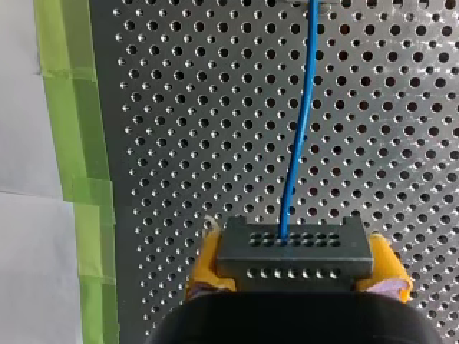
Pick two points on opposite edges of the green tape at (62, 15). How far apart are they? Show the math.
Physical span ≈ 4.8 cm
Edges: (60, 173), (107, 167)
Apparent span = √((107 − 60)² + (173 − 167)²) = 47 px
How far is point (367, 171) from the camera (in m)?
0.386
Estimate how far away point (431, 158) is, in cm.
38.0
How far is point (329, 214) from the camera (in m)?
0.403
